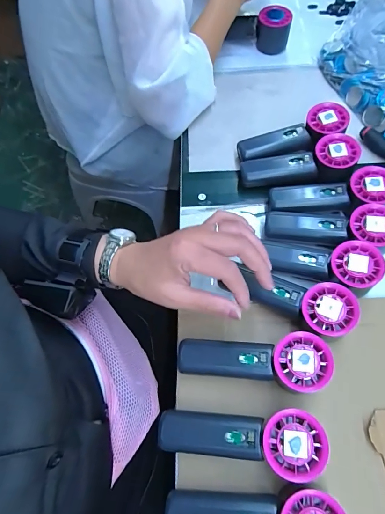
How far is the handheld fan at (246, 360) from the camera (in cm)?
34.5
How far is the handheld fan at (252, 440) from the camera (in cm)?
31.8
